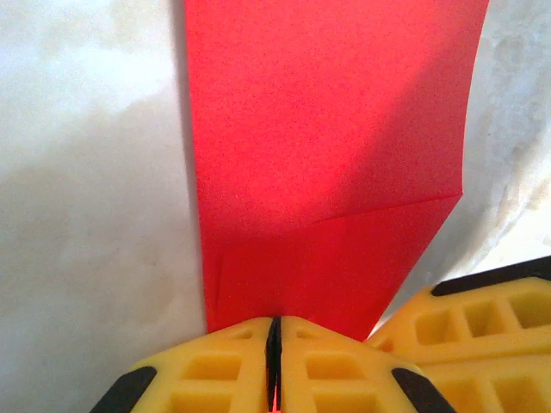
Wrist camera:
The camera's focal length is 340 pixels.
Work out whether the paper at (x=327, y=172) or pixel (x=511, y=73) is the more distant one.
pixel (x=511, y=73)
